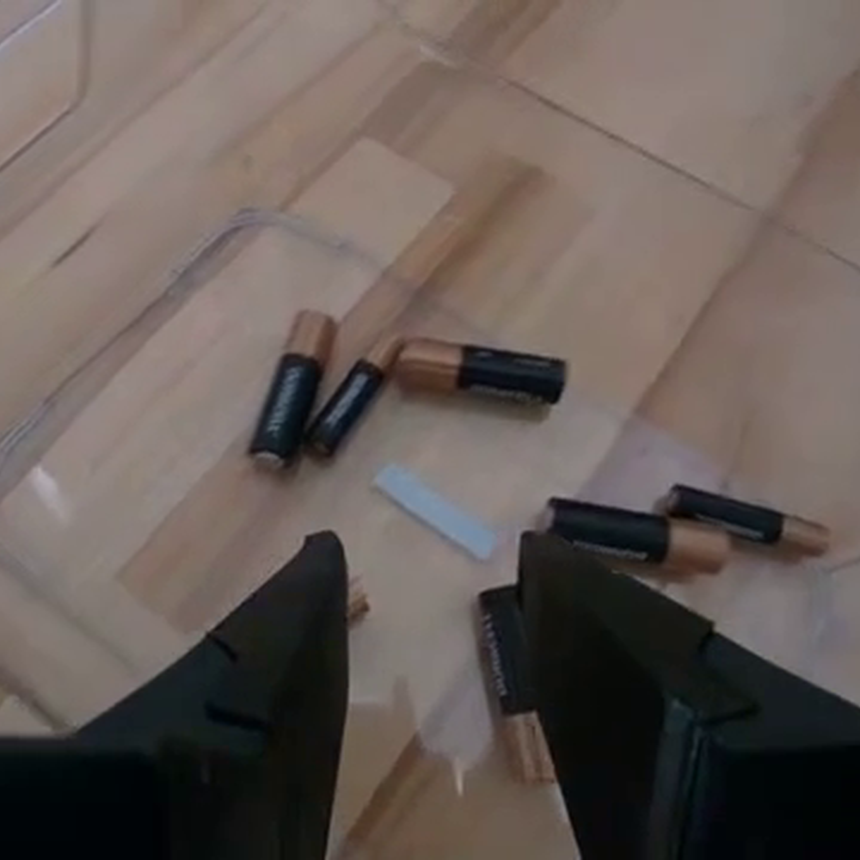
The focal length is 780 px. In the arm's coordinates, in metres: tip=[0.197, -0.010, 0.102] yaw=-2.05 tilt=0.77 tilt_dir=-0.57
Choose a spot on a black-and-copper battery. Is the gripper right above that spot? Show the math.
Black-and-copper battery: pixel (309, 345)
Where the gripper would land: (352, 673)
Error right in the picture ≈ -0.015 m
Error up in the picture ≈ 0.094 m
Picture right, in the arm's axes = (cos(yaw), sin(yaw)) = (cos(-2.05), sin(-2.05)) = (-0.461, -0.887)
Picture up, in the arm's axes = (-sin(yaw), cos(yaw)) = (0.887, -0.461)
Move = error right * picture right + error up * picture up = -0.015 * (-0.461, -0.887) + 0.094 * (0.887, -0.461) = (0.090, -0.030) m
Target = tip + move = (0.197, -0.010) + (0.090, -0.030) = (0.287, -0.040) m
Length of the move = sqrt(0.090^2 + (-0.030)^2) = 0.095 m
Lined up (within 0.02 m)? 0.095 >= 0.02, so no
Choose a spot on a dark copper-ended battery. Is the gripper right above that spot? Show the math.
Dark copper-ended battery: pixel (765, 526)
Where the gripper would land: (352, 673)
Error right in the picture ≈ 0.116 m
Error up in the picture ≈ 0.039 m
Picture right, in the arm's axes = (cos(yaw), sin(yaw)) = (cos(-2.05), sin(-2.05)) = (-0.461, -0.887)
Picture up, in the arm's axes = (-sin(yaw), cos(yaw)) = (0.887, -0.461)
Move = error right * picture right + error up * picture up = 0.116 * (-0.461, -0.887) + 0.039 * (0.887, -0.461) = (-0.019, -0.121) m
Target = tip + move = (0.197, -0.010) + (-0.019, -0.121) = (0.178, -0.131) m
Length of the move = sqrt((-0.019)^2 + (-0.121)^2) = 0.122 m
Lined up (within 0.02 m)? 0.122 >= 0.02, so no
